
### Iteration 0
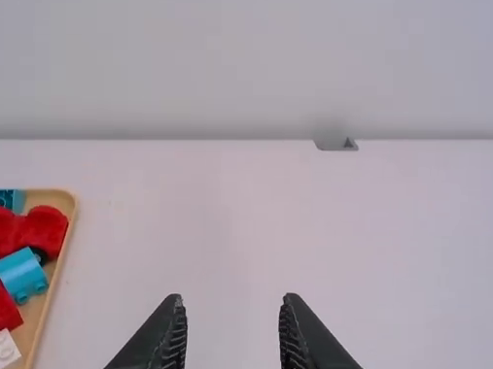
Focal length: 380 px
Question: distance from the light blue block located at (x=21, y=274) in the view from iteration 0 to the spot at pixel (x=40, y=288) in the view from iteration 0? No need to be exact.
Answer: 2 cm.

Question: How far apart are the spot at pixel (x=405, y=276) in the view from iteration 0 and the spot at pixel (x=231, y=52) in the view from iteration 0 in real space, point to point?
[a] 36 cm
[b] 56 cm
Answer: [a] 36 cm


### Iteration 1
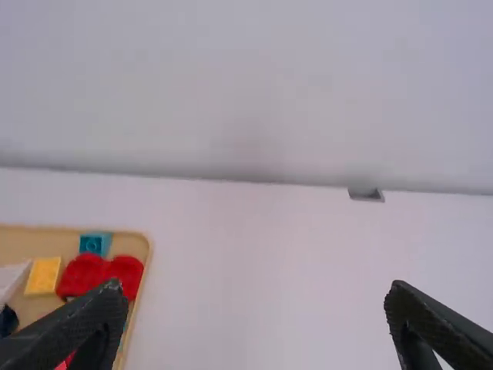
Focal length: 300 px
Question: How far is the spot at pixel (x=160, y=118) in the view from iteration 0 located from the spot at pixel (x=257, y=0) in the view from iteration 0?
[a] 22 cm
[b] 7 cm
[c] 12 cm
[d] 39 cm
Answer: [a] 22 cm


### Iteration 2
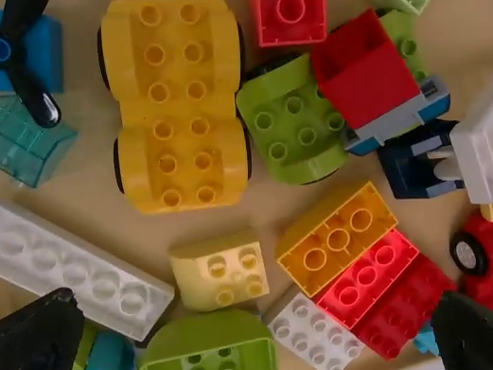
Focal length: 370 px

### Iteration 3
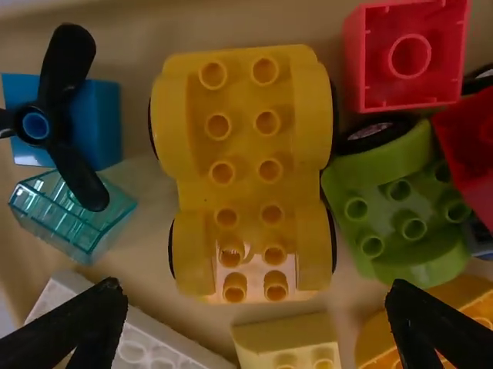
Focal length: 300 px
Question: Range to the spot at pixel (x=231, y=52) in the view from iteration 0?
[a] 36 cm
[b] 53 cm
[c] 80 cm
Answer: [b] 53 cm

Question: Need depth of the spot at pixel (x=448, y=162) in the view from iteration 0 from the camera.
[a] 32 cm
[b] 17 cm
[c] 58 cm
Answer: [c] 58 cm

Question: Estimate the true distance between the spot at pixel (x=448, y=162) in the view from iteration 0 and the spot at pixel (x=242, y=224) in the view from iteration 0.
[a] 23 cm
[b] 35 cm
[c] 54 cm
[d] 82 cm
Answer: [b] 35 cm

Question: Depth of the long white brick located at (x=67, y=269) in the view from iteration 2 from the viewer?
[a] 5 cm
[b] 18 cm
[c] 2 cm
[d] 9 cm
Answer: [b] 18 cm

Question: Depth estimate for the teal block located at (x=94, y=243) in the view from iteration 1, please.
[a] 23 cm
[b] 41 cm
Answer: [b] 41 cm

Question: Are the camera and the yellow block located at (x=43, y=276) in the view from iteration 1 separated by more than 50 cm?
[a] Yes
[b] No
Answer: [b] No

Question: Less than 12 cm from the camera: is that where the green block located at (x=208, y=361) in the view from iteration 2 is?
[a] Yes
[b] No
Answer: [b] No

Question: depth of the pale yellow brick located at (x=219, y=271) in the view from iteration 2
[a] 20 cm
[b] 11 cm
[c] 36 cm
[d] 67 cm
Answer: [a] 20 cm

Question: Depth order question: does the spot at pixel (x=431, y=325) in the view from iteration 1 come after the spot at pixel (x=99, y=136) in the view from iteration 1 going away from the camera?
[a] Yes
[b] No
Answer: [b] No

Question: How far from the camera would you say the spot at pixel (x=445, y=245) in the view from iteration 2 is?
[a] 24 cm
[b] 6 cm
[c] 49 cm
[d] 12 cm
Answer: [a] 24 cm

